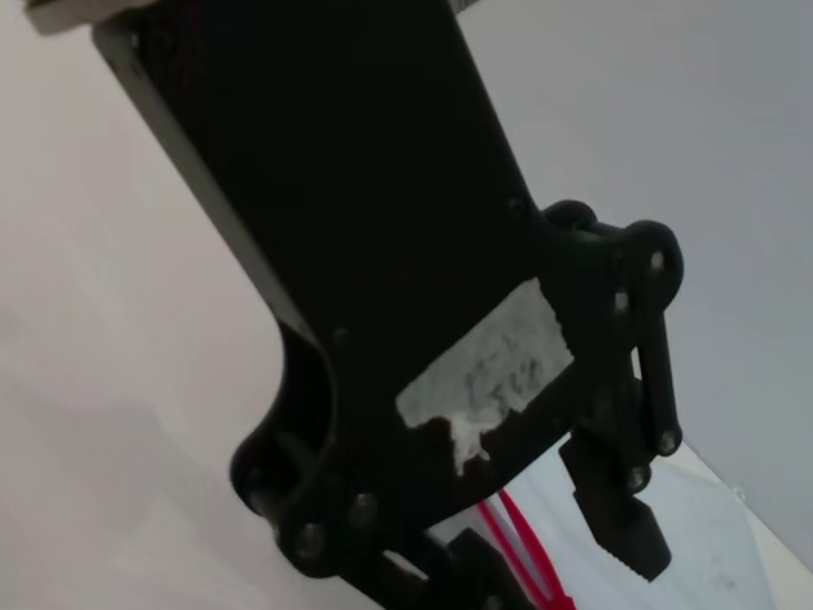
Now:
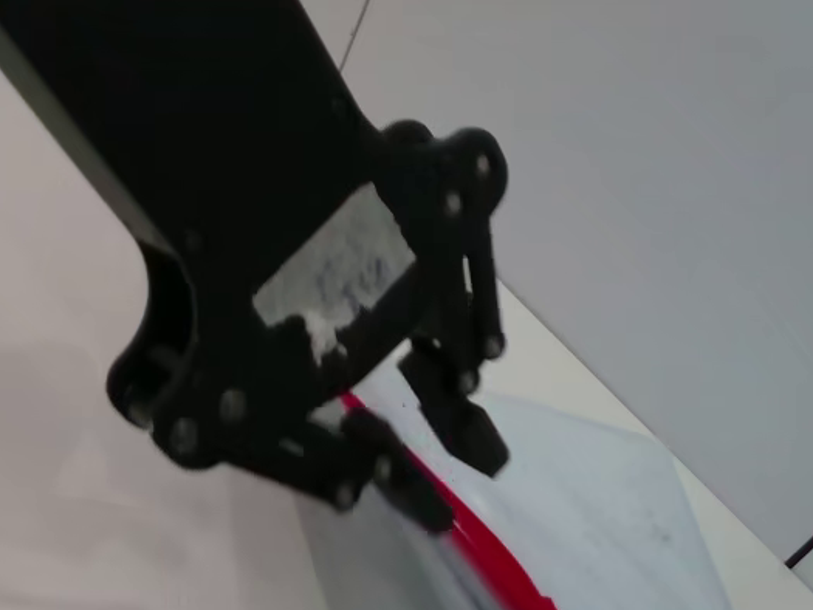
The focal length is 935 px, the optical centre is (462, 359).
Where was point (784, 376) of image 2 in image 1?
out of view
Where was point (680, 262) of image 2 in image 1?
[750, 307]
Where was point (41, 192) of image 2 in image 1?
[129, 228]
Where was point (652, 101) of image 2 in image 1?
[725, 147]
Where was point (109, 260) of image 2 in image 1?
[193, 296]
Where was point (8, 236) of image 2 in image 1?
[99, 271]
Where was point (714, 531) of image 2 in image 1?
[780, 579]
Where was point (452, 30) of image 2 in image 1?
[524, 71]
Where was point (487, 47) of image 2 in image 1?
[558, 89]
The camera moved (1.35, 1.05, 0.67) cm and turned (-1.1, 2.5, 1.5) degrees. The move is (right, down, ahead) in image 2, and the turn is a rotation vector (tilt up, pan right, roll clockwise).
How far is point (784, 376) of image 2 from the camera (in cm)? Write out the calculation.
In image 1: out of view, so can't triangulate
Depth: about 45.4 cm
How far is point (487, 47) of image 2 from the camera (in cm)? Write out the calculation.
In image 1: (558, 89)
Lens distortion: small
Without the rotation = (558, 89) rotated by (1.1, -2.5, -1.5) degrees = (510, 68)
Parallax in x = 510 - 487 = 23 px
Pixels from centre = 510 - 462 = 48 px
Depth = (focal length * move right - pixels from centre * move ahead) / parallax = (935 * 1.35 - 48 * 0.67) / 23 = (1262.25 - 32.16) / 23 = 1230.09 / 23 = 53.5 cm
